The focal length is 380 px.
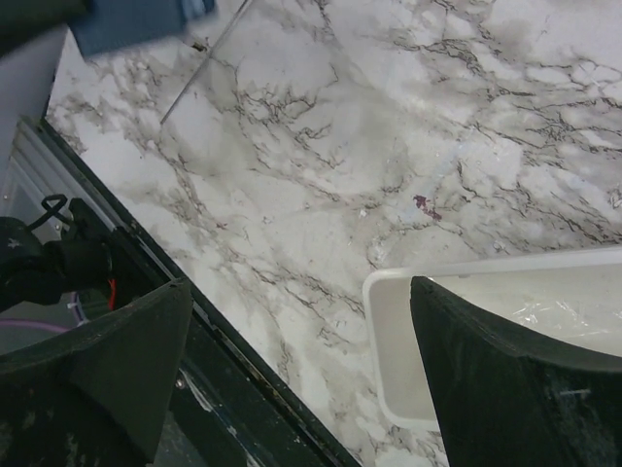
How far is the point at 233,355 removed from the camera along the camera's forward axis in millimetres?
393

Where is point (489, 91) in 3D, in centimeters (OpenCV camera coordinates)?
(11.7, -9.6, 25.1)

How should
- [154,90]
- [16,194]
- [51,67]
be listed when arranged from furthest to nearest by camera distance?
1. [16,194]
2. [51,67]
3. [154,90]

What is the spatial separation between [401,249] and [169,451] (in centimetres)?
37.8

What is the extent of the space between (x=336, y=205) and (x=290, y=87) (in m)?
0.112

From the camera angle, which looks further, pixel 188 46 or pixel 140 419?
pixel 188 46

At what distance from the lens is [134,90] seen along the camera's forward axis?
1.435 ft

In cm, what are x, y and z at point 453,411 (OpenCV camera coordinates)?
(3.8, 4.7, 10.2)

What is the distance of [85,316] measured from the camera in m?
0.526

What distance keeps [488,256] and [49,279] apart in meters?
0.417

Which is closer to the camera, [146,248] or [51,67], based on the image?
[146,248]

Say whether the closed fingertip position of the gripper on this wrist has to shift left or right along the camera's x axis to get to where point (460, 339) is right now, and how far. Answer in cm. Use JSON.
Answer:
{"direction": "right", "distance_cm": 4.3}

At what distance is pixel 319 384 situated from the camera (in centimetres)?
33.8

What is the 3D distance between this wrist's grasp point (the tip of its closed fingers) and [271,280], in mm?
211

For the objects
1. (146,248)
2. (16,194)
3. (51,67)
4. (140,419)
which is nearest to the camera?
(140,419)

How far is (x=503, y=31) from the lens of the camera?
0.244 m

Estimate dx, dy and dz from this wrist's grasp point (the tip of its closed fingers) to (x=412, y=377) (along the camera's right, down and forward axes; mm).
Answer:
(75, 79, 116)

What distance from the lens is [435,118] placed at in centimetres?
27.0

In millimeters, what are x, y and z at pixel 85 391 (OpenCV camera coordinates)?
(-48, 33, 79)

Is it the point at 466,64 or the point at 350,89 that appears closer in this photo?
the point at 466,64

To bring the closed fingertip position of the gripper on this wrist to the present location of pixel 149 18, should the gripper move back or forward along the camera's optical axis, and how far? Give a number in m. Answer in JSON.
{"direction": "forward", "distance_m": 0.045}

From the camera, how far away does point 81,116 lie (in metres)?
0.498

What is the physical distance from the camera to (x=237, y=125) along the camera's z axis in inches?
14.27

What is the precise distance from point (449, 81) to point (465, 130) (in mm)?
37

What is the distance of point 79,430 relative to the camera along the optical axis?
7.8 centimetres

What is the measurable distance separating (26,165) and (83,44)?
49.3 centimetres

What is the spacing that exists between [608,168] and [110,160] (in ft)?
1.633
